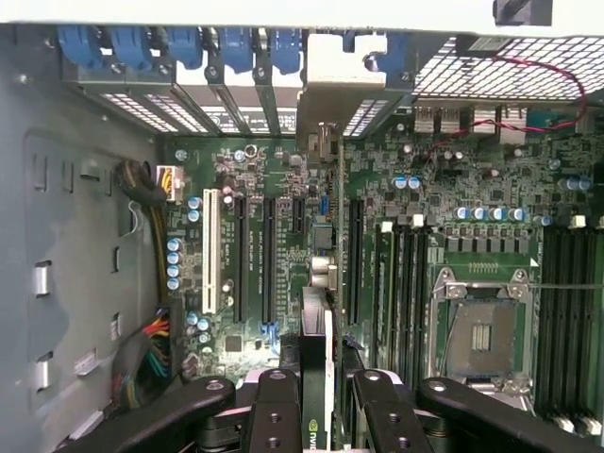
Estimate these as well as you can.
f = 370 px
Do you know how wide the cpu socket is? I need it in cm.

7.6 centimeters.

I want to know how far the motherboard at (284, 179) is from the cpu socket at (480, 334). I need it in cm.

18.4 centimeters.

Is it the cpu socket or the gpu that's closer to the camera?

The gpu.

